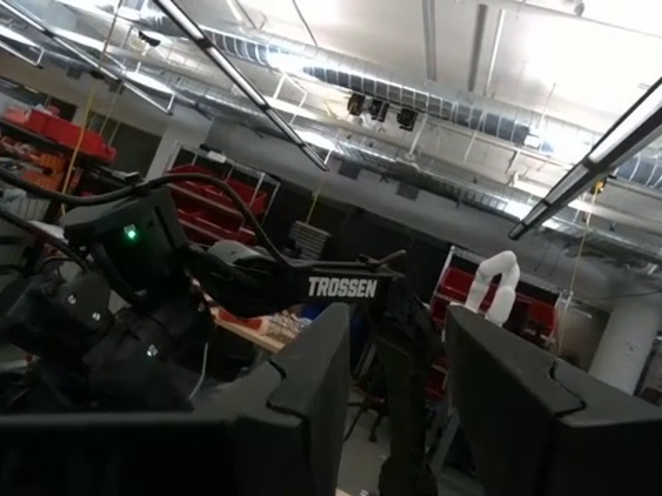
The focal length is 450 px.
- Taking the spot at pixel 446,106 as the reference, how far behind it is the spot at pixel 386,240 in depth?
[A] 0.51 m
[B] 0.82 m
[C] 1.33 m
[D] 0.32 m
- C
- I'd like the distance from the camera to the spot at pixel 200,116.
[A] 3.14 m
[B] 5.50 m
- B
- What distance separates the spot at pixel 386,240 from the spot at pixel 446,106?
[A] 1.79 m
[B] 1.08 m
- A
- need distance the spot at pixel 625,64 to the spot at pixel 367,134
[A] 2.66 m
[B] 4.64 m
- A
- For the log: distance between the spot at pixel 167,130 and the spot at pixel 200,116?
[A] 0.21 m
[B] 0.10 m
[C] 0.42 m
[D] 0.87 m
- C
- The spot at pixel 167,130 or the spot at pixel 625,64, farther from camera?
[A] the spot at pixel 167,130
[B] the spot at pixel 625,64
- A
- The spot at pixel 512,290 is how far from the camera?
[A] 9.79 m
[B] 4.78 m
[C] 2.33 m
- C
